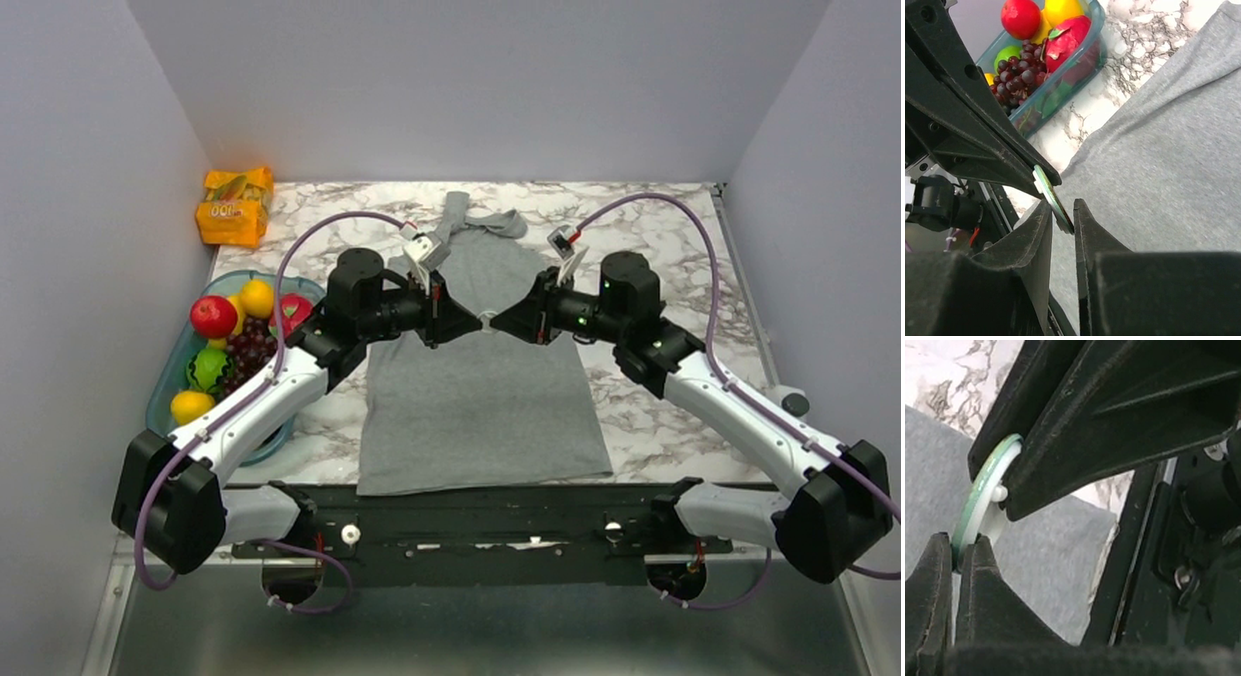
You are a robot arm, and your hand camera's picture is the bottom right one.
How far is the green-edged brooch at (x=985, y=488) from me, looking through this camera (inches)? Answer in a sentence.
In this image, the depth of the green-edged brooch at (x=985, y=488) is roughly 5.3 inches.
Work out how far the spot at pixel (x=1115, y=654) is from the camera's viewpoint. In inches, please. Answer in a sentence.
Looking through the camera, the spot at pixel (x=1115, y=654) is about 1.4 inches away.
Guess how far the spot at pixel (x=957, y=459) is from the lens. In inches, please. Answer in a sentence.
The z-distance from the camera to the spot at pixel (x=957, y=459) is 16.9 inches.
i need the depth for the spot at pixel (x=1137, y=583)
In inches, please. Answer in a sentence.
The distance from the camera to the spot at pixel (x=1137, y=583) is 19.7 inches.
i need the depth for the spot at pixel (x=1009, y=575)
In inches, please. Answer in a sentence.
The camera is separated from the spot at pixel (x=1009, y=575) by 16.6 inches.
